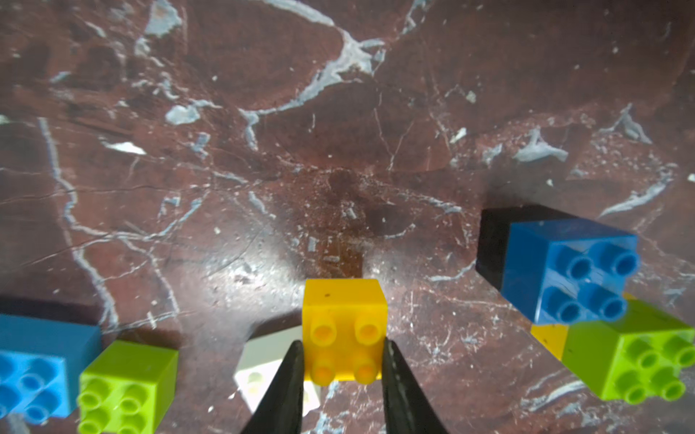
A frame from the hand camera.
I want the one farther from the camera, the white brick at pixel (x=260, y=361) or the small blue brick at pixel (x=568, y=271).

white brick

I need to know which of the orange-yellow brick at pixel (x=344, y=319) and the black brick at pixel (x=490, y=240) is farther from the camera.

black brick

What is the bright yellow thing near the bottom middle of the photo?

a toy building brick

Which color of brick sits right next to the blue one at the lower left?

a green brick

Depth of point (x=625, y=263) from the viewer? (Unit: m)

0.083

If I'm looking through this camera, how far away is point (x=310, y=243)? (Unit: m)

0.118

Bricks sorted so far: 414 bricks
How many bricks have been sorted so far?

414 bricks

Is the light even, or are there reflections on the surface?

There are bright reflections on the shiny surface, especially toward the lower left.

